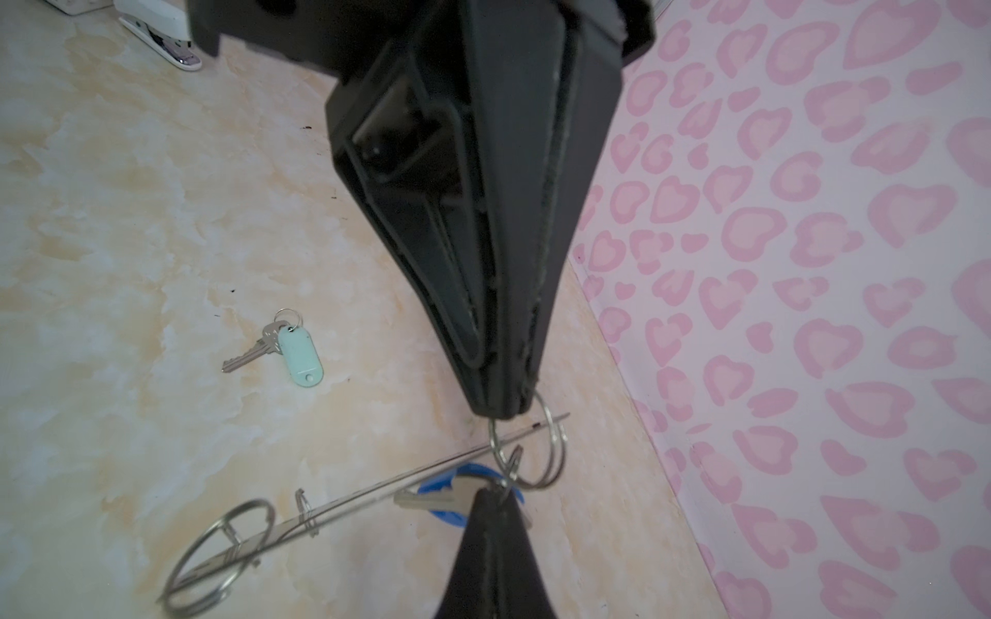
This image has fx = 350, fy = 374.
**Is it a move to the right to line the TCP up with the mint green tag near (300, 348)?**
no

**Does the TCP fall short of the mint green tag near (300, 348) after 0.1 metres along its heading?**
yes

